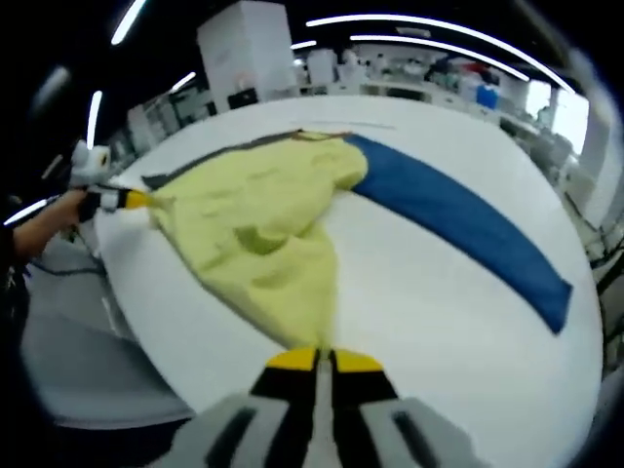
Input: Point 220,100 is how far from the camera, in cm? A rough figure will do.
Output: Roughly 224 cm from the viewpoint.
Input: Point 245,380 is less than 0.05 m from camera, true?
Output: no
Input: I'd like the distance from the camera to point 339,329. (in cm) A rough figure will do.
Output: The camera is 13 cm from point 339,329.
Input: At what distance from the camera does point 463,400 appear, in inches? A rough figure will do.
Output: Estimated at 3 in.
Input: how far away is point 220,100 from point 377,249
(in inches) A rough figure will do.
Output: Just about 137 in.
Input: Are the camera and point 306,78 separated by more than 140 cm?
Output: yes
